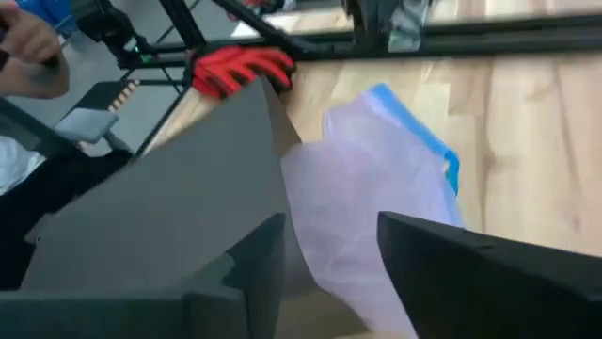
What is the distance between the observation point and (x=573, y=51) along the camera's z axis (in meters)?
0.42

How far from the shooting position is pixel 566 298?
42mm

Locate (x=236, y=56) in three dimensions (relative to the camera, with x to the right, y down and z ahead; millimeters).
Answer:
(-120, -210, 554)

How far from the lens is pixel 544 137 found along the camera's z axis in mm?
361

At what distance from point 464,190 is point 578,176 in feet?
0.38

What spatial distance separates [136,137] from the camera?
1.97 m

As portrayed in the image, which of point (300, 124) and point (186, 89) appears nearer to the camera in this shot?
point (300, 124)

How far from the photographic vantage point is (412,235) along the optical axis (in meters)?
0.08

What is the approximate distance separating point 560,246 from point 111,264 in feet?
1.29

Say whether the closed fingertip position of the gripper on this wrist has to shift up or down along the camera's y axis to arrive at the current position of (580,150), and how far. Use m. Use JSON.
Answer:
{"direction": "up", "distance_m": 0.043}

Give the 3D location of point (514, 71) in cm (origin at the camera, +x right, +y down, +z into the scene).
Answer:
(30.6, -14.4, 43.3)

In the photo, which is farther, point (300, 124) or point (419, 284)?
point (300, 124)

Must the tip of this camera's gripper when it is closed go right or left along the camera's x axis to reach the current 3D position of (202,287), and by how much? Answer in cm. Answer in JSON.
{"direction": "left", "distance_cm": 3.0}

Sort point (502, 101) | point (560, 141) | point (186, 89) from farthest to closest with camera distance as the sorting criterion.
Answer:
point (186, 89)
point (502, 101)
point (560, 141)

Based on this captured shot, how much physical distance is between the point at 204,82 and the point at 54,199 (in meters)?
0.47

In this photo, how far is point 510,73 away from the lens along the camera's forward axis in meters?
0.43

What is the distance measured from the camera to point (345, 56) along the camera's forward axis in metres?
0.55

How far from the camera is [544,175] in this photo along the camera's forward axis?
335 mm

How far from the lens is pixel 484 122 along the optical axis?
39.6cm

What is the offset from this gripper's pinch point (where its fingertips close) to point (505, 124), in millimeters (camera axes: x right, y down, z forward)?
(250, -78, 277)

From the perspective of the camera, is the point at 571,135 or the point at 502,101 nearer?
the point at 571,135

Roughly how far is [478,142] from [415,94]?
0.12 meters

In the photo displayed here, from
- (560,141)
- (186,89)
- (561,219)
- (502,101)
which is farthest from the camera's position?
(186,89)

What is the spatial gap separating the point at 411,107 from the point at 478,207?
177 mm

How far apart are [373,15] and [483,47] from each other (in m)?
0.17

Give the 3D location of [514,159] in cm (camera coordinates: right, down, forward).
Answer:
(25.0, -1.4, 35.5)

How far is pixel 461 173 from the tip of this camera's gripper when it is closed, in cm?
31.1
